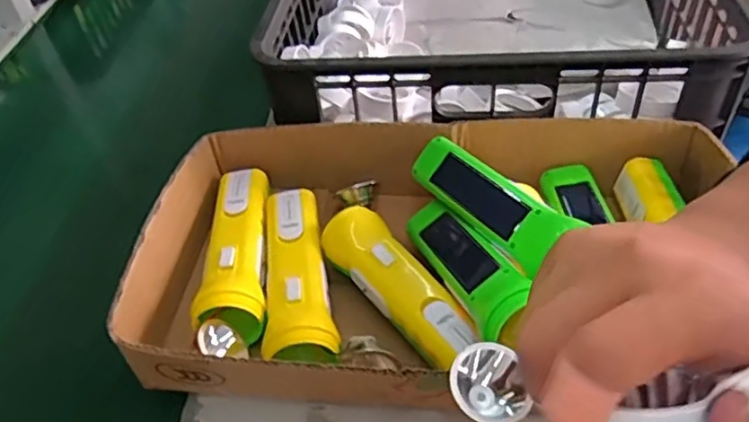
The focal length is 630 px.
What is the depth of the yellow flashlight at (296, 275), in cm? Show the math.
Edge pixels: (306, 188), (300, 361)
True size ≈ 13.1 cm
Apparent size = √((306 - 300)² + (361 - 188)²) = 173 px
Distance from the camera = focal length × true size / apparent size = 630 × 13.1 / 173 = 47.7 cm
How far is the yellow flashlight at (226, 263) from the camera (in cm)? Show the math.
Edge pixels: (232, 171), (226, 356)
True size ≈ 14.3 cm
Apparent size = √((232 - 226)² + (356 - 171)²) = 185 px
Distance from the camera = focal length × true size / apparent size = 630 × 14.3 / 185 = 48.7 cm
